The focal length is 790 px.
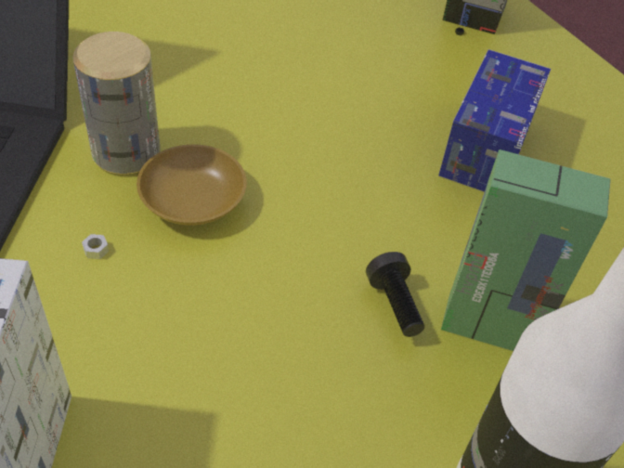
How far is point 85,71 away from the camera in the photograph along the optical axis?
2.195 feet

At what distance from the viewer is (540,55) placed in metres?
0.93

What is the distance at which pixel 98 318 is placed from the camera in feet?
2.13

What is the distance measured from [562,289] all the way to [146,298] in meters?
0.34

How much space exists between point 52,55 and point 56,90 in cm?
3.4

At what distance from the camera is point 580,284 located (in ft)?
2.33

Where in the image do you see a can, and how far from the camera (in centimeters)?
(118, 100), 68.6 centimeters

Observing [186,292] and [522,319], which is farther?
[186,292]

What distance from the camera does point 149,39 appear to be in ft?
2.95

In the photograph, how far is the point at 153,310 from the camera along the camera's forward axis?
0.66 metres

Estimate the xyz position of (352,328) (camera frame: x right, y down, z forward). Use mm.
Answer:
(34, 79, 661)

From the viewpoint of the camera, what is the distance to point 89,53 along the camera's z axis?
26.81 inches

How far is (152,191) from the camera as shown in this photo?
734 millimetres

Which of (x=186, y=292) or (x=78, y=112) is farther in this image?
(x=78, y=112)

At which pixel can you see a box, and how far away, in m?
(524,247), 0.565 m

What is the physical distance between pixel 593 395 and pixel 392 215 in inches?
14.58

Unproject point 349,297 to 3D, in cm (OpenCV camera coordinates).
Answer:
(3.3, 5.5, 68.2)

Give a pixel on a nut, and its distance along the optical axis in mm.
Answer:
(95,241), 696 mm

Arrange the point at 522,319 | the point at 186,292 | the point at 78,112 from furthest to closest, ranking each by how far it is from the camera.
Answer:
the point at 78,112 → the point at 186,292 → the point at 522,319

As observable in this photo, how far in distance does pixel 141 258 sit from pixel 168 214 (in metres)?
0.05
